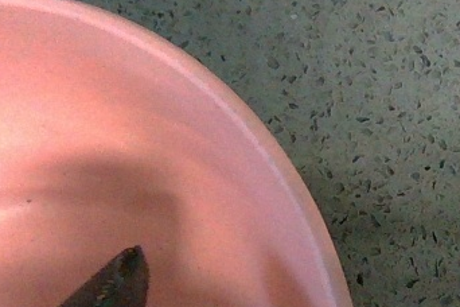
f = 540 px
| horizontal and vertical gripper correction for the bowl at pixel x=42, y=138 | 6.6 cm to the left / 0.7 cm up |
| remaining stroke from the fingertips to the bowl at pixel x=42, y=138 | 3.3 cm |
